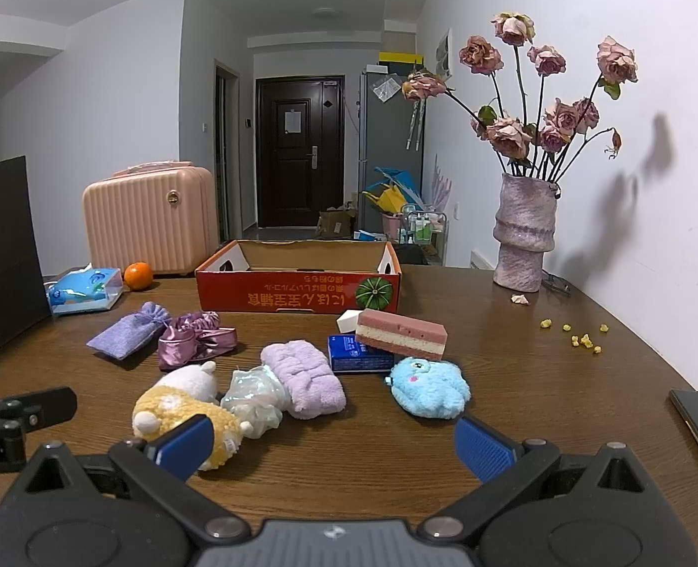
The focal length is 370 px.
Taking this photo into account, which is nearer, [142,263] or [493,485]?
[493,485]

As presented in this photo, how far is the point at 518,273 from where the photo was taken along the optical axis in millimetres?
733

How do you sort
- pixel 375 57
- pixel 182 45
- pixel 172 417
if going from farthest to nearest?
pixel 375 57
pixel 182 45
pixel 172 417

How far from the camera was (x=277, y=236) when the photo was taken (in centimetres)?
465.0

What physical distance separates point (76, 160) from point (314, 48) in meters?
3.295

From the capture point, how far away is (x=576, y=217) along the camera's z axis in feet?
2.710

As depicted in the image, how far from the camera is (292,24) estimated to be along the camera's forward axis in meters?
3.729

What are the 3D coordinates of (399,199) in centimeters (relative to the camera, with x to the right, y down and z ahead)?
(39.5, -66.2, 284.7)

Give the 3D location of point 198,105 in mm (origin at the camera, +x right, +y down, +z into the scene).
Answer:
(-1345, -1683, 2954)

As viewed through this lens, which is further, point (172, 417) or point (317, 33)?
point (317, 33)

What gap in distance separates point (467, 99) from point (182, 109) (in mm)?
2231

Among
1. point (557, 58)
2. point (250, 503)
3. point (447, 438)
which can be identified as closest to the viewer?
point (250, 503)

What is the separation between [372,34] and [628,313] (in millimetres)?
4770

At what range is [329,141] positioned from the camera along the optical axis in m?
4.801

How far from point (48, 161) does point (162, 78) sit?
4.727ft

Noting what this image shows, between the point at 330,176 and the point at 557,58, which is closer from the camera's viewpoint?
the point at 557,58

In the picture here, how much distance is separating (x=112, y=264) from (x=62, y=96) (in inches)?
127.22

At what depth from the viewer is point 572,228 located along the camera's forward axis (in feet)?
2.770

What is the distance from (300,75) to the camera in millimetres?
4463

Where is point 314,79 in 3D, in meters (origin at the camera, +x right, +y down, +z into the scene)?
(-0.439, -2.789, 4.495)

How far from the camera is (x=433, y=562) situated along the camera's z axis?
0.043m

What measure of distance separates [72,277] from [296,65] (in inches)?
189.91

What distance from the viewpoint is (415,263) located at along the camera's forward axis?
4.737ft
